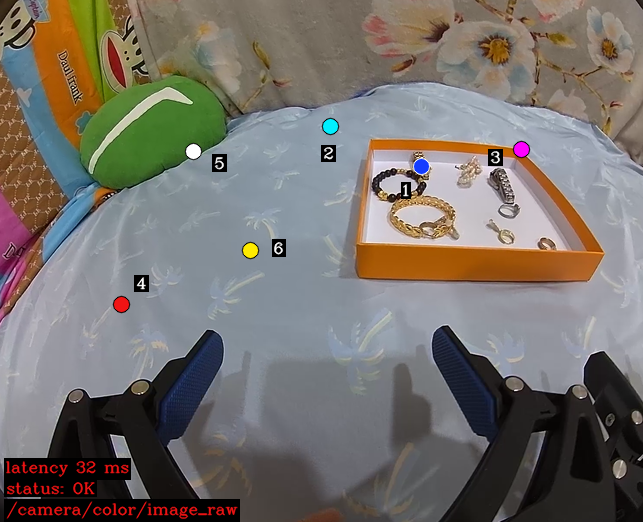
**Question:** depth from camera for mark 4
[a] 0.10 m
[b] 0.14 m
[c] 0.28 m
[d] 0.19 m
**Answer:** d

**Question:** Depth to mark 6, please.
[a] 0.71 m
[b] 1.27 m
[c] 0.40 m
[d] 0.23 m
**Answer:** d

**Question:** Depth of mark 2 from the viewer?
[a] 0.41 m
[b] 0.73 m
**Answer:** a

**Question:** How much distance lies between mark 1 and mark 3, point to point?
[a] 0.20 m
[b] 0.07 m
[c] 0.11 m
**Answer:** a

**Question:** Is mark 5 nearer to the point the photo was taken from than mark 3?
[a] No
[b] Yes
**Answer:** a

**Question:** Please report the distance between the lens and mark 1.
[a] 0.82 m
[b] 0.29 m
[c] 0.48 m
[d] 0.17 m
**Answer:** b

